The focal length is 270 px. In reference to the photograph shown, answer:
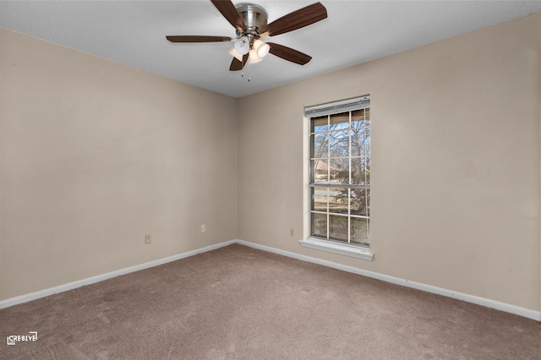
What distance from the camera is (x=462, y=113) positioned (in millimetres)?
2525

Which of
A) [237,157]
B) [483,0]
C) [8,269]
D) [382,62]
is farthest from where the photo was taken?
[237,157]

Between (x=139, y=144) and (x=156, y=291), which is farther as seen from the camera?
(x=139, y=144)

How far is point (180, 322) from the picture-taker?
7.11ft

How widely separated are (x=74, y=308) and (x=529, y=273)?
13.0 feet

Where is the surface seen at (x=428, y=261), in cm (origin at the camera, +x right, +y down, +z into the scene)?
(162, 83, 271)

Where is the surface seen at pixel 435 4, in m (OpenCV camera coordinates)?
(1.29, -1.37, 2.07)

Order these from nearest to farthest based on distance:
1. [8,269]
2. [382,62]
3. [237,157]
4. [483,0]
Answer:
1. [483,0]
2. [8,269]
3. [382,62]
4. [237,157]

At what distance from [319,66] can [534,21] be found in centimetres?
191

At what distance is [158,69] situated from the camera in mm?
3332

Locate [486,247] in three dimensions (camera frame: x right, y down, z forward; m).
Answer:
(1.96, 0.61, 2.41)

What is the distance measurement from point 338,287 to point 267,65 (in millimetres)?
2665

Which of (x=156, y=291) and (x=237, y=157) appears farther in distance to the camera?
(x=237, y=157)

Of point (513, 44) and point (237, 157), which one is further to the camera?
point (237, 157)

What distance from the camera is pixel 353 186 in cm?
333

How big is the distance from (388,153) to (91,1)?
3.06m

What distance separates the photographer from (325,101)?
11.4ft

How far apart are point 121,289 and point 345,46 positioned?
3.44m

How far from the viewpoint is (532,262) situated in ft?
7.29

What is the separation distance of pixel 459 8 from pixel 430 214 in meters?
1.82

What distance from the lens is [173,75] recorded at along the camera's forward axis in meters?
3.53

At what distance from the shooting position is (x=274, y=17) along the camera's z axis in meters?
2.22

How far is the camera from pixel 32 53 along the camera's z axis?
256cm
